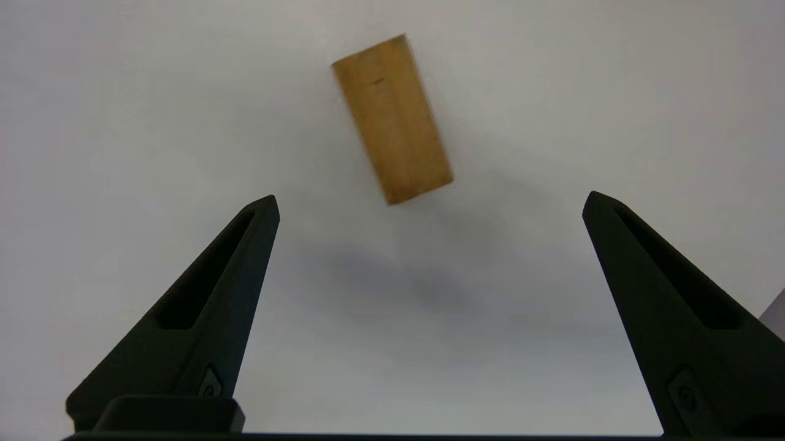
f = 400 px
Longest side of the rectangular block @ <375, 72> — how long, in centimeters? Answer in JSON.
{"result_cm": 6}
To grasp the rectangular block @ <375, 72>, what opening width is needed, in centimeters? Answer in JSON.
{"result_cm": 3}
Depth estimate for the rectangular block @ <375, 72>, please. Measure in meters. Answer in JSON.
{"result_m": 0.14}
